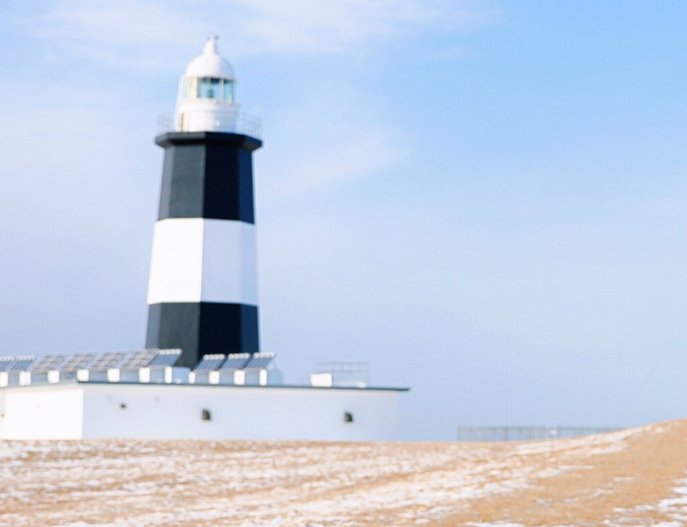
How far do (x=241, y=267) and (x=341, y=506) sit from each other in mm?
30976

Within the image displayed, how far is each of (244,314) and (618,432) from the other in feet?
64.3

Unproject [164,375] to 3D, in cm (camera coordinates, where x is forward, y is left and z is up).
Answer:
(4305, 552, -350)

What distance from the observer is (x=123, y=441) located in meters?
35.0

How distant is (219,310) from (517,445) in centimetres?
1816

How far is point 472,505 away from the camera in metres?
15.1

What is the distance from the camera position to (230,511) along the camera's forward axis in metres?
15.9

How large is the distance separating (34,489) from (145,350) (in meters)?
24.6

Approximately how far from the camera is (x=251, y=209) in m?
46.7

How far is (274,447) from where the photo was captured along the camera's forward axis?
108 feet

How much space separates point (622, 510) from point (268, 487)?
24.7ft

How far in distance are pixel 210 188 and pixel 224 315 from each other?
426cm

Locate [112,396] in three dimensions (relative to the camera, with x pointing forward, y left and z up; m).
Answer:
(42.17, 6.97, -4.07)

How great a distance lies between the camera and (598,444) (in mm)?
26321

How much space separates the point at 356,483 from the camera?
20295 millimetres

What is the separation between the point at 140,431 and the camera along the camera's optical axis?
139 ft

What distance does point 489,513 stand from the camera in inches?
554

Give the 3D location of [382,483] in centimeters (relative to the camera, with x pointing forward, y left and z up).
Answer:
(1998, -59, -326)
